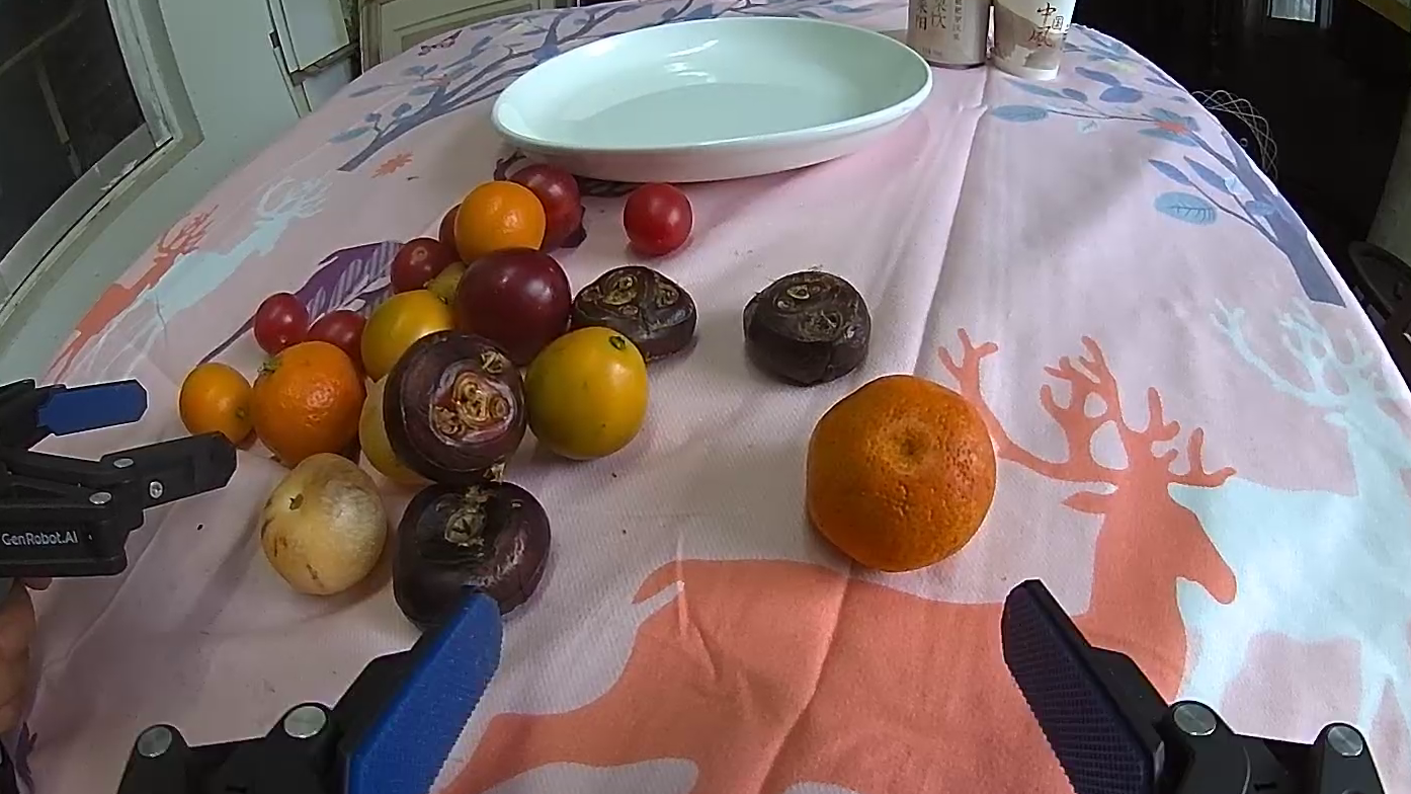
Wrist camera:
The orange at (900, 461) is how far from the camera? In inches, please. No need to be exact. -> Roughly 5 inches
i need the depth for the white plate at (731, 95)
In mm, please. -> Roughly 363 millimeters
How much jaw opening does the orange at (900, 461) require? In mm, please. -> Roughly 44 millimeters
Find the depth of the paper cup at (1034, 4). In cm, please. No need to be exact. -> Roughly 34 centimeters
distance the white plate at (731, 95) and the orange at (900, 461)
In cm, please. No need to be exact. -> Roughly 32 centimeters
